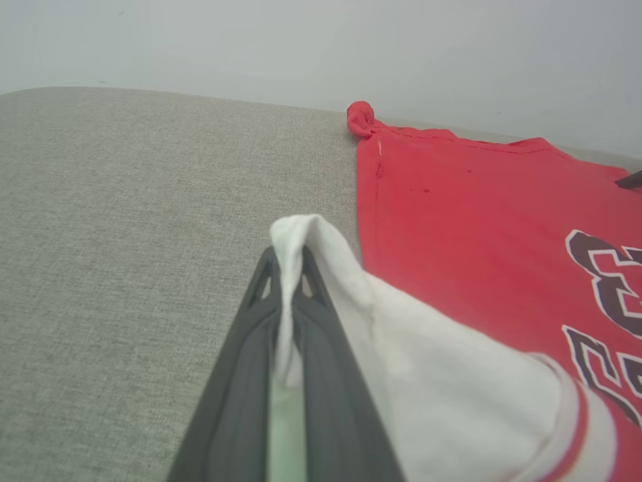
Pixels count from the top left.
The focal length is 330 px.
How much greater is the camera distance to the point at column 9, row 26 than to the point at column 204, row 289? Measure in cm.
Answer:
29.4 cm
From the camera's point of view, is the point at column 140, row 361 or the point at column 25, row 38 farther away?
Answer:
the point at column 25, row 38
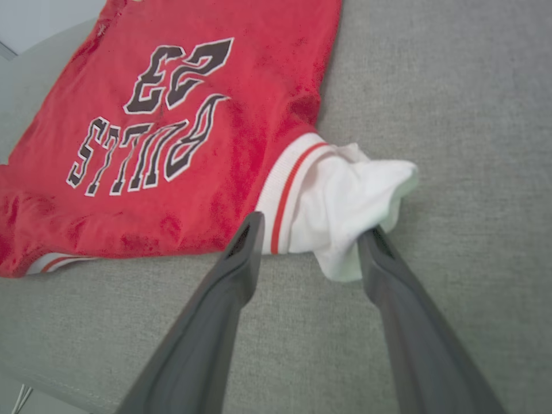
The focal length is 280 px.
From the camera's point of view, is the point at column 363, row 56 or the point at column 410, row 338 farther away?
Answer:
the point at column 363, row 56
